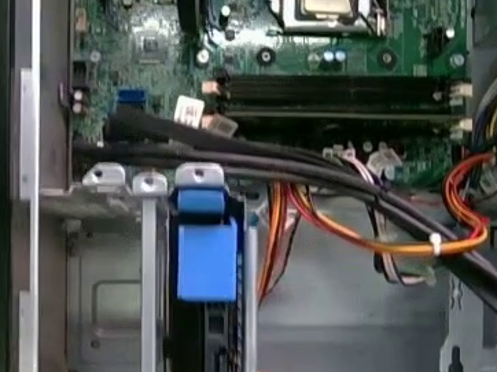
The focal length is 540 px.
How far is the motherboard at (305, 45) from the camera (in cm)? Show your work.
Physical span ~ 24.3 cm
Endpoints: (73, 39), (467, 50)
Span in pixels = sqrt((467 - 73)**2 + (50 - 39)**2) = 394 px
Distance from the camera = focal length * physical span / span in pixels = 540 * 24.3 / 394 = 33.3 cm
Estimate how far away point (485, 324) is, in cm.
29.0
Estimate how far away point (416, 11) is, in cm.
33.3
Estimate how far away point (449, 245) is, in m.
0.248
